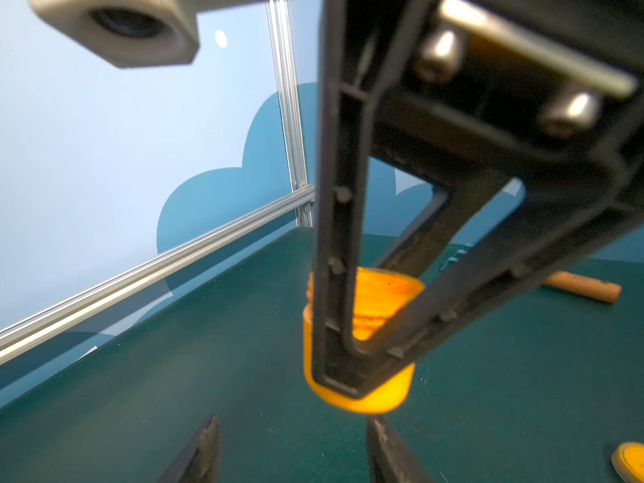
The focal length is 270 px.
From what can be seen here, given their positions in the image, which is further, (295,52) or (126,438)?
(295,52)

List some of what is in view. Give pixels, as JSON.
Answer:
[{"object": "jar", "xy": [382, 292]}]

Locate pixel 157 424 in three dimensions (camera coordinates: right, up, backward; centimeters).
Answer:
(-17.1, -17.7, -24.9)

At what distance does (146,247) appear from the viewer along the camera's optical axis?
43.1 cm

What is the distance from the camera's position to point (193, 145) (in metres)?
0.481

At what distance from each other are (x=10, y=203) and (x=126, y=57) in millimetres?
397

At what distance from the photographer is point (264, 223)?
58.6 centimetres

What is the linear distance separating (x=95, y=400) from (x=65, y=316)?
11.9 cm

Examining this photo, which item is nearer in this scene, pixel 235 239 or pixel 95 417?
pixel 95 417

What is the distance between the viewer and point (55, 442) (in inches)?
9.27

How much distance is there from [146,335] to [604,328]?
0.580m

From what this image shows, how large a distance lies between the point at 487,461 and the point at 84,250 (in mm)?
523

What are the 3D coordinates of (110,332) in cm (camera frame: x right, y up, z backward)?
(-33.7, -13.4, -38.4)

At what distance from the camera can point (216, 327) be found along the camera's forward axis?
1.236ft

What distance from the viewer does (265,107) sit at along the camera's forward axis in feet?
1.989

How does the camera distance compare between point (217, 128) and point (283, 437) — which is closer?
point (283, 437)

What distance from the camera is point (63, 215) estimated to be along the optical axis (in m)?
0.338

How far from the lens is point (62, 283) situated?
34.2 cm
